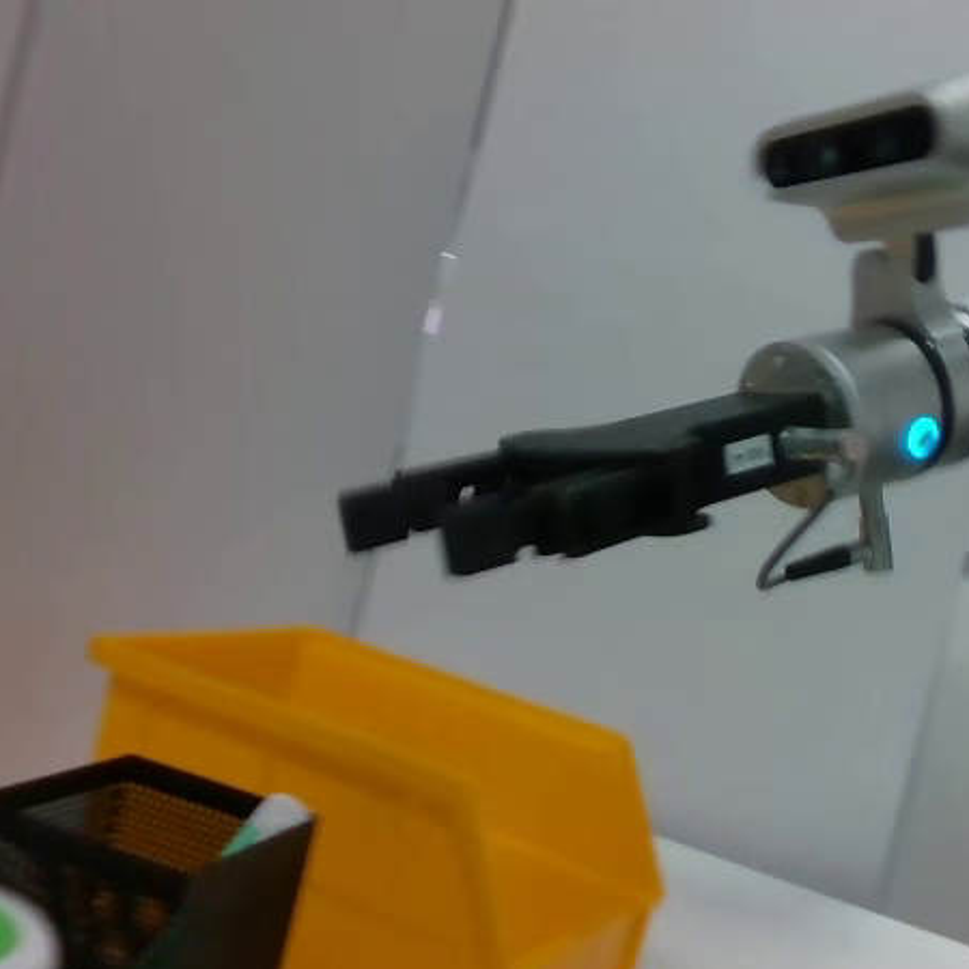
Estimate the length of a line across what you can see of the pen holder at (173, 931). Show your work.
True span ≈ 7.8 cm
Edge pixels: (18, 894), (296, 894)
Span in the image = 296 − 18 = 278 px
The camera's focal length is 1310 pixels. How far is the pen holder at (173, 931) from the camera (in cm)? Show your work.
Distance = focal length × true span / span in the image = 1310 × 7.8 / 278 = 36.8 cm
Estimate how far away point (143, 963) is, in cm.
35.3
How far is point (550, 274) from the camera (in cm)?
91.9
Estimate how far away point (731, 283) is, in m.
0.889
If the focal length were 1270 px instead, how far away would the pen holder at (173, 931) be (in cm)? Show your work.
Distance = focal length × true span / span in the image = 1270 × 7.8 / 278 = 35.6 cm
